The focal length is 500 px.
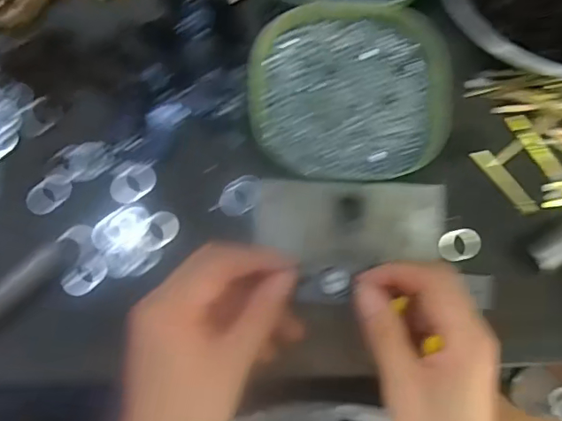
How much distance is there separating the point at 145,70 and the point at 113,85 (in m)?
0.028

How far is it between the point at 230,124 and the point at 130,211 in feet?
0.352

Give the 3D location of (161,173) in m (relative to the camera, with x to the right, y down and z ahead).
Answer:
(-0.095, -0.029, 0.418)

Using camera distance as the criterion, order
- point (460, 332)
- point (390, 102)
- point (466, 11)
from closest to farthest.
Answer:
1. point (460, 332)
2. point (466, 11)
3. point (390, 102)

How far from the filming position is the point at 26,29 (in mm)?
423

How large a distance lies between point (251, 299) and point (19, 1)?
12.02 inches

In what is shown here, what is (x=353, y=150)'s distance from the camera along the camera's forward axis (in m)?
0.407

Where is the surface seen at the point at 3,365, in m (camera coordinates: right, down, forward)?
(-0.212, 0.121, 0.405)

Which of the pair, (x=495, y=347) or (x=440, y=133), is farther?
(x=440, y=133)

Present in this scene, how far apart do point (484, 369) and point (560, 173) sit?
0.214 m

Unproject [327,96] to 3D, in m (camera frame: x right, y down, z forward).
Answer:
(0.041, -0.094, 0.416)

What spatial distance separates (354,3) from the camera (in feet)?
1.323

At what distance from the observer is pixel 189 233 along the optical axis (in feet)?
1.357

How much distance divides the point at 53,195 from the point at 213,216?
127mm

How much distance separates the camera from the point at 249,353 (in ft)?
1.020

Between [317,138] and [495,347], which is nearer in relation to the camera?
[495,347]

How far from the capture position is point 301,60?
0.416 meters

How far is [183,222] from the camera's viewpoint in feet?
1.360

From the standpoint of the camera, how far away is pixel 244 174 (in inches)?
16.28

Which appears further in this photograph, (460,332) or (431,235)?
(431,235)

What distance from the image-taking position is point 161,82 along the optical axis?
0.421 m

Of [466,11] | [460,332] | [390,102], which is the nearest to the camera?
[460,332]
